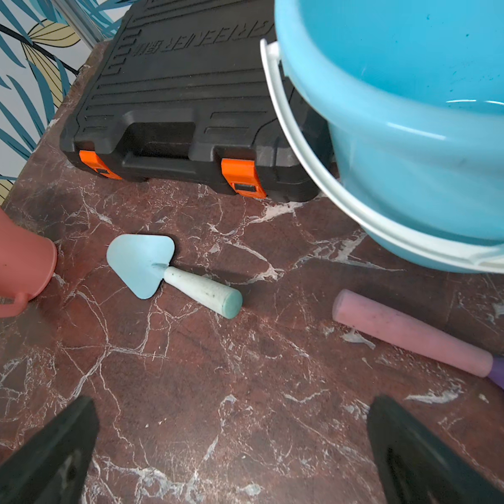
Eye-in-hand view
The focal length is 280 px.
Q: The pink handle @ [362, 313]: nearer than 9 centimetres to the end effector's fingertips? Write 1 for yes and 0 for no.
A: 0
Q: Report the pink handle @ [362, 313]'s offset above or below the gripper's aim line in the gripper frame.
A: 4.9 centimetres down
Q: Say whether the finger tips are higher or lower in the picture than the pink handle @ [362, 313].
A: lower
